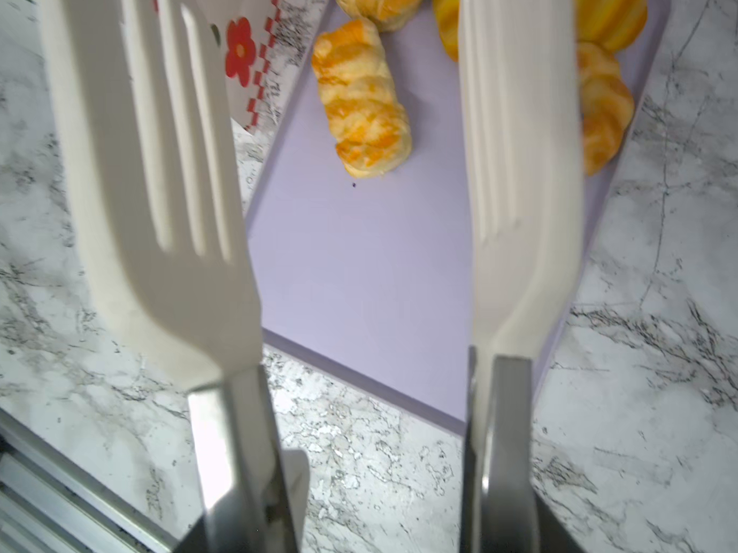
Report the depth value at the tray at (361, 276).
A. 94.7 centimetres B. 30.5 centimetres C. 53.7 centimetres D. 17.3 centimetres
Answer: B
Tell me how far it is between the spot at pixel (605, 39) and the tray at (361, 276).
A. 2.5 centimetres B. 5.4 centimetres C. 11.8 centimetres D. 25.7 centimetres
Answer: D
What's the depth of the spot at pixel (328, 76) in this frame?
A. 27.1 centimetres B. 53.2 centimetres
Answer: A
